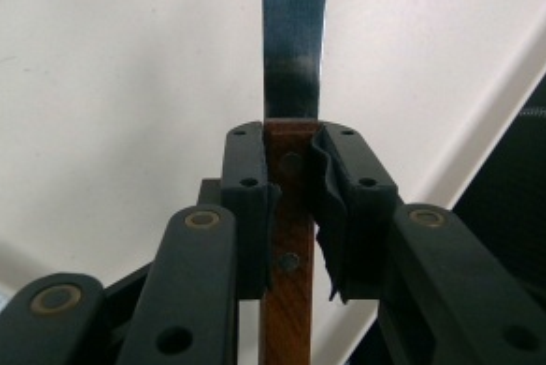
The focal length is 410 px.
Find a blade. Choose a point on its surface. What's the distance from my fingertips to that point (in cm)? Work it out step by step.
Where the fingertips would meet: pixel (298, 183), depth ≈ 11.2 cm
Blade: pixel (298, 15), depth ≈ 9.0 cm
Ahead = object depth - fingertip depth = 9.0 - 11.2 = -2.2 cm
Right of the fingertips ≈ -0.2 cm
Down from the fingertips ≈ -3.7 cm
Total distance = √(ahead² + right² + down²) = √((-2.2)² + (-0.2)² + (-3.7)²) = 4.3 cm
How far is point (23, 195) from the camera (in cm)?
12.4
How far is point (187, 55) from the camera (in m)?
0.134
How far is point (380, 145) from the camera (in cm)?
16.5
